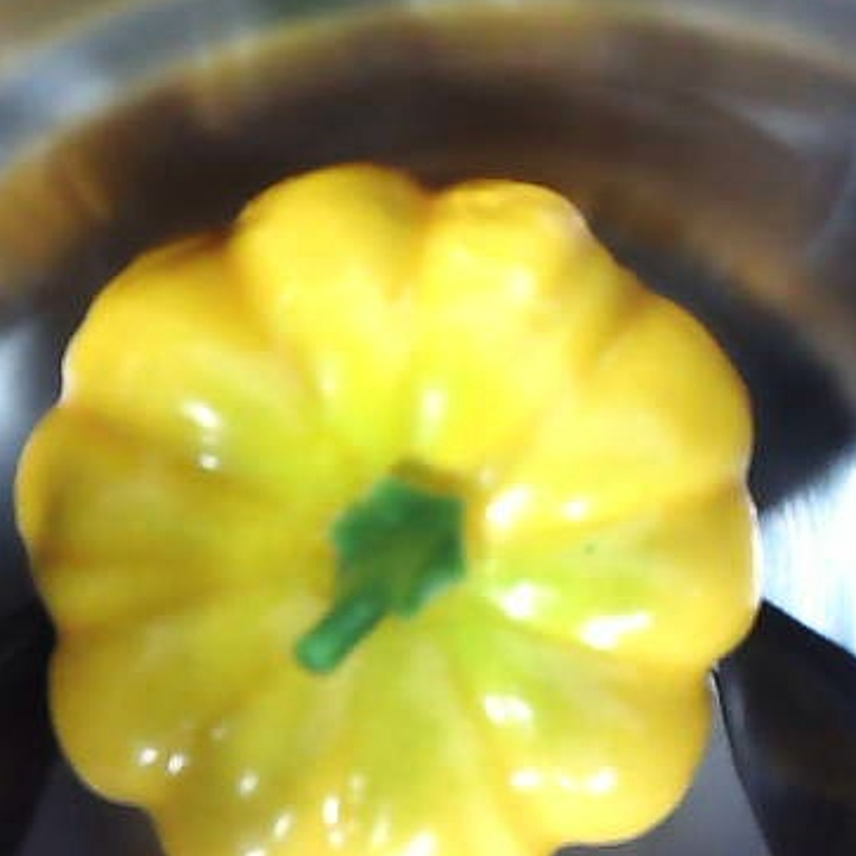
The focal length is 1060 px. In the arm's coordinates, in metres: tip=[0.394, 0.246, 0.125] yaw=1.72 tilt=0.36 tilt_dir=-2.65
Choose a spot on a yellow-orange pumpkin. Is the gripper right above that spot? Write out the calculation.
Yellow-orange pumpkin: pixel (397, 534)
Where the gripper would land: (400, 622)
Error right in the picture ≈ 0.002 m
Error up in the picture ≈ 0.015 m
Picture right, in the arm's axes = (cos(yaw), sin(yaw)) = (cos(1.72), sin(1.72)) = (-0.149, 0.989)
Picture up, in the arm's axes = (-sin(yaw), cos(yaw)) = (-0.989, -0.149)
Move = error right × picture right + error up × picture up = 0.002 × (-0.149, 0.989) + 0.015 × (-0.989, -0.149) = (-0.015, 0.000) m
New position = tip + move = (0.394, 0.246) + (-0.015, 0.000) = (0.379, 0.246) m
Length of the move = √((-0.015)² + 0.000²) = 0.015 m
Lined up (within 0.02 m)? 0.015 < 0.02, so yes
